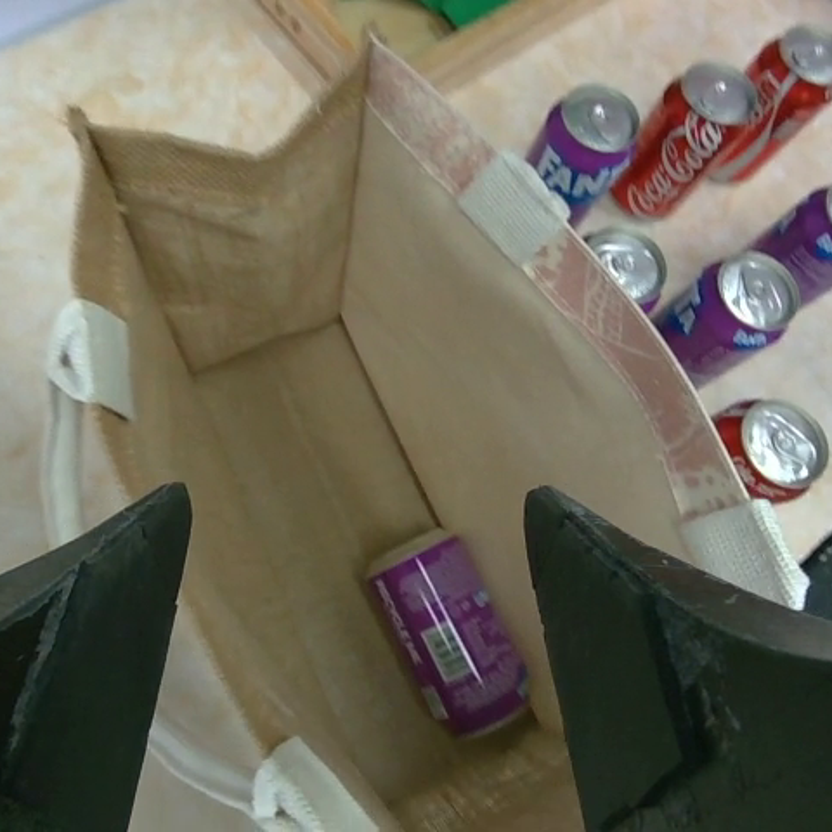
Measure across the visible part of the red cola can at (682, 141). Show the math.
Actual size: about 6.0 cm
Edges: (647, 116), (715, 165)
Size in pixels = sqrt((715 - 647)^2 + (165 - 116)^2) = 84 px
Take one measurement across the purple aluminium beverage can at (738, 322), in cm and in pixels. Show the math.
Actual size: about 6.0 cm
Edges: (704, 271), (757, 350)
Size in pixels = sqrt((757 - 704)^2 + (350 - 271)^2) = 95 px
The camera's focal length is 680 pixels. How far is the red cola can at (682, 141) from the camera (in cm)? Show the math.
Depth = focal length * actual size / size in pixels = 680 * 6.0 / 84 = 48.6 cm
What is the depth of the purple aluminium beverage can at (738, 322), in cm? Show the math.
Depth = focal length * actual size / size in pixels = 680 * 6.0 / 95 = 42.9 cm
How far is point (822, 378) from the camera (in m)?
0.538
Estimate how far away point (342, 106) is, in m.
0.273
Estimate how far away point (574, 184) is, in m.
0.472
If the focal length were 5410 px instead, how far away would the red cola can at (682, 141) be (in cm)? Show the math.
Depth = focal length * actual size / size in pixels = 5410 * 6.0 / 84 = 386.4 cm
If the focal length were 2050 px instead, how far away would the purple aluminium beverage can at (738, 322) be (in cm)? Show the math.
Depth = focal length * actual size / size in pixels = 2050 * 6.0 / 95 = 129.5 cm
